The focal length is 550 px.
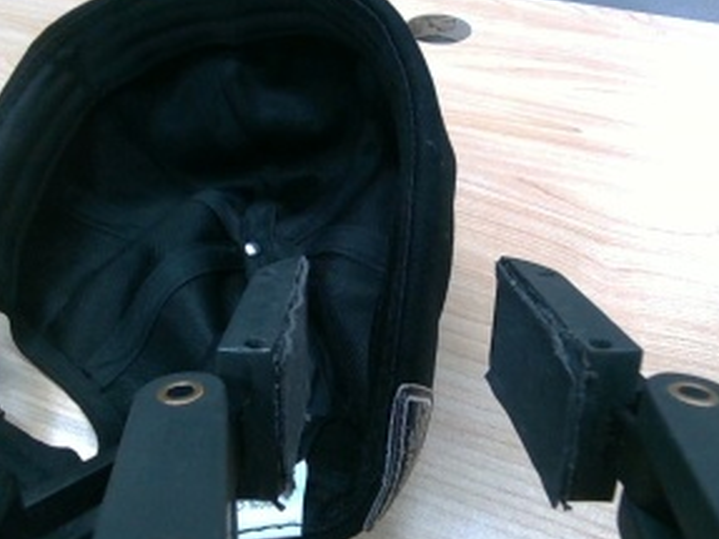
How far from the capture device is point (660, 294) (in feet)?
0.761

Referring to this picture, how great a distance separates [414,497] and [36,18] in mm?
453

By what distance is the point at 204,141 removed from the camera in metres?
0.242

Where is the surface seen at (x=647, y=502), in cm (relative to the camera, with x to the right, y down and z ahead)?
(3.4, 2.8, 6.5)

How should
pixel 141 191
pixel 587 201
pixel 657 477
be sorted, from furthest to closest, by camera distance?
pixel 587 201, pixel 141 191, pixel 657 477

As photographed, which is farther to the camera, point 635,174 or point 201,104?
point 635,174

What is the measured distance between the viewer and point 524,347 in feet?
0.284

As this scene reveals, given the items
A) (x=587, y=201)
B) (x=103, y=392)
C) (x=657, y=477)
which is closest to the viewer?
(x=657, y=477)

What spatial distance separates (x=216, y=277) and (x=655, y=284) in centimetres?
18.5

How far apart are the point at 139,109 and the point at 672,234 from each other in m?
0.250

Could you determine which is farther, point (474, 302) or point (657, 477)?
point (474, 302)

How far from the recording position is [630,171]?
0.289 meters

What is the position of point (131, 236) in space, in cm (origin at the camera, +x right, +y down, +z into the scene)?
(-9.7, -1.4, 23.1)

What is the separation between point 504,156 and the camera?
29.7 centimetres

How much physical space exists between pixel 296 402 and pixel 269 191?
175mm

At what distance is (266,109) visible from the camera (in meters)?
0.234

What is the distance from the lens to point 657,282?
0.777 feet

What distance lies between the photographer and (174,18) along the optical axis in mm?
210

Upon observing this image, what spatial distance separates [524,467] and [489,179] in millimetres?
153

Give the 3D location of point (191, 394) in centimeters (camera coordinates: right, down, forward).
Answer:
(-2.1, 1.6, 6.9)

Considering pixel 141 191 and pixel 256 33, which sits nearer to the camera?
pixel 256 33

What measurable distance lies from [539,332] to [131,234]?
19.7 centimetres

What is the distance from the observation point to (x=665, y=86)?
34.7 cm
